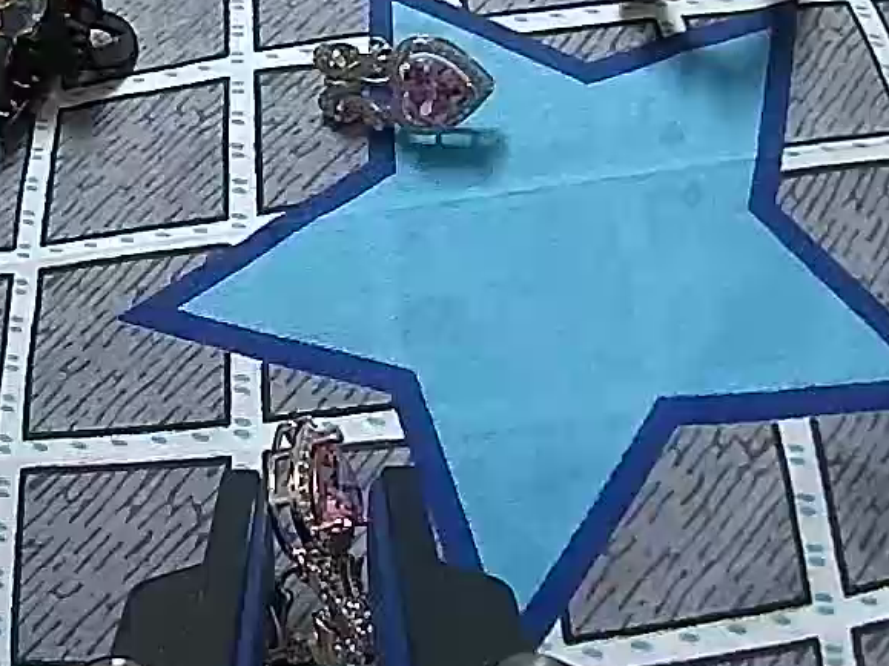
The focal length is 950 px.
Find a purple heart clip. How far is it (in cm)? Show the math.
Pixel: (415, 91)
Edge pixels: (320, 85), (492, 85)
Size in pixels = 492 - 320 = 172 px
Actual size ≈ 3.2 cm
Distance from the camera = focal length · actual size / size in pixels = 950 · 3.2 / 172 = 17.7 cm
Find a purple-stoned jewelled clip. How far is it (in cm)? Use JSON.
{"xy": [315, 490], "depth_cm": 13.4}
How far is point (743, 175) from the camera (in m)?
0.155
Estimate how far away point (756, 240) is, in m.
0.148
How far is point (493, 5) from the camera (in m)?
0.185
